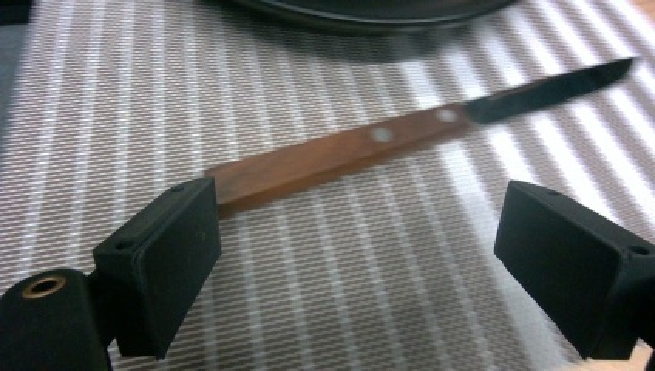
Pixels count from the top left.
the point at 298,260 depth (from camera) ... 10.6 cm
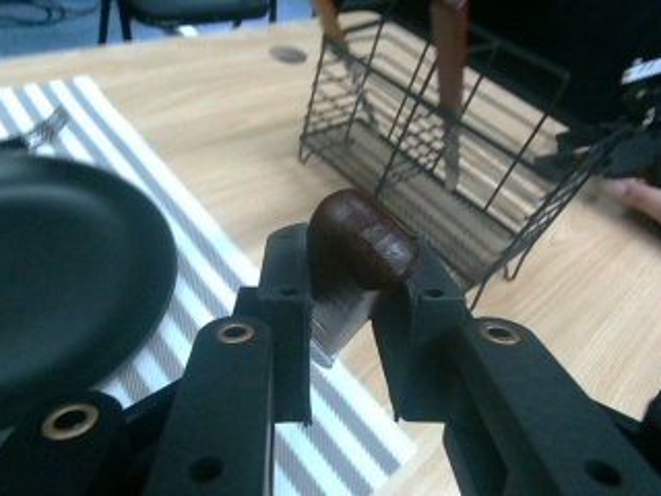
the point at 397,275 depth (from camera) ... 8.1 cm
